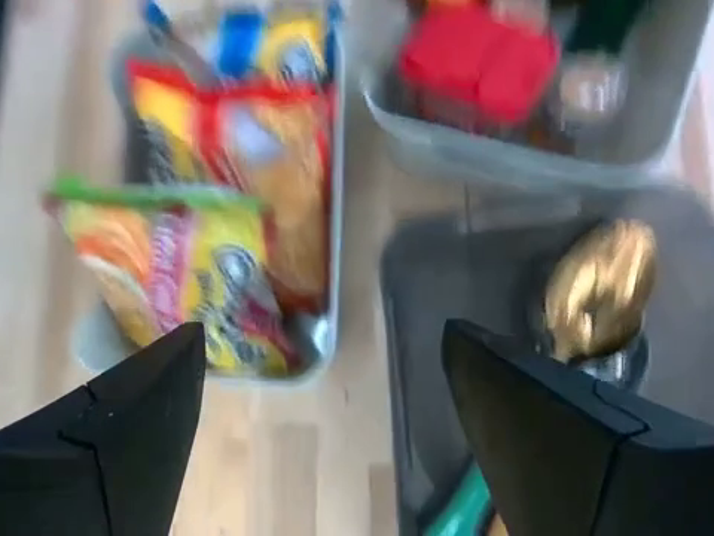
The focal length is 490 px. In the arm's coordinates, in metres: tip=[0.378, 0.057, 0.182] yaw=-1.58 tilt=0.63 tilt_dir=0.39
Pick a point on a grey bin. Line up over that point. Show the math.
Grey bin: at (705, 283)
Spot straight below the gripper: (392, 363)
Offset right in the picture ≈ 0.170 m
Offset up in the picture ≈ 0.043 m
Picture right, in the arm's axes = (cos(yaw), sin(yaw)) = (cos(-1.58), sin(-1.58)) = (-0.009, -1.000)
Picture up, in the arm's axes = (-sin(yaw), cos(yaw)) = (1.000, -0.009)
Move = offset right · picture right + offset up · picture up = 0.170 · (-0.009, -1.000) + 0.043 · (1.000, -0.009) = (0.041, -0.170) m
New position = tip + move = (0.378, 0.057) + (0.041, -0.170) = (0.419, -0.113) m
Length of the move = √(0.041² + (-0.170)²) = 0.175 m
Lined up already (within 0.02 m)? 0.175 ≥ 0.02, so no
